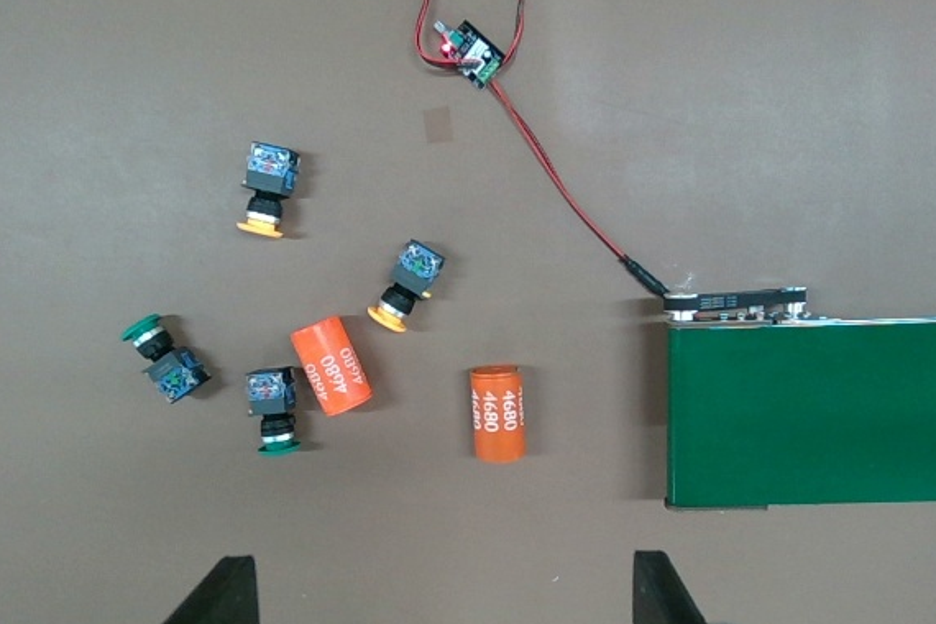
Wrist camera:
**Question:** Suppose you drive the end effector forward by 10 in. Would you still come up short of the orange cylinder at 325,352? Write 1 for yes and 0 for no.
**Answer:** 1

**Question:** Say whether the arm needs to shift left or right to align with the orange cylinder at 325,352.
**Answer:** left

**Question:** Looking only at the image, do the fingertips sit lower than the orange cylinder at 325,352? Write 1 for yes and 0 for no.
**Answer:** 1

